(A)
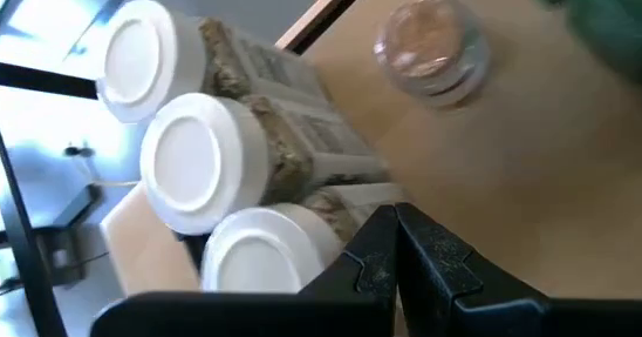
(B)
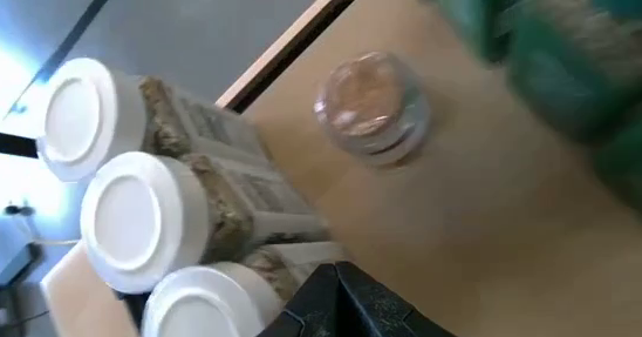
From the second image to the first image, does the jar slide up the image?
yes
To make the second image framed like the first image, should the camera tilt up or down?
down
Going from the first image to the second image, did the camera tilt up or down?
up
